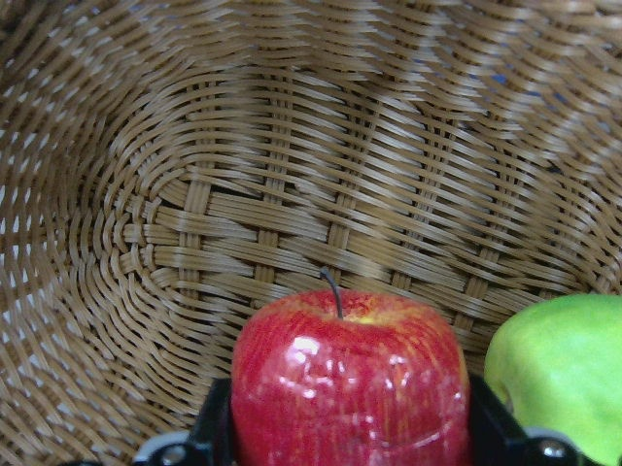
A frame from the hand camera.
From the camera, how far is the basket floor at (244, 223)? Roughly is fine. About 198 mm
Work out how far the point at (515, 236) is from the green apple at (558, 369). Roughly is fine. About 68 mm
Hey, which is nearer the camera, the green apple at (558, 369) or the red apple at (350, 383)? The red apple
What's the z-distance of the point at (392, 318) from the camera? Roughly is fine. About 137 mm
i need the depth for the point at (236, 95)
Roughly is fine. About 191 mm
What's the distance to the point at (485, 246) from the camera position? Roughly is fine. About 202 mm
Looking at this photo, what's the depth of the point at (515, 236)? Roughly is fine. About 202 mm
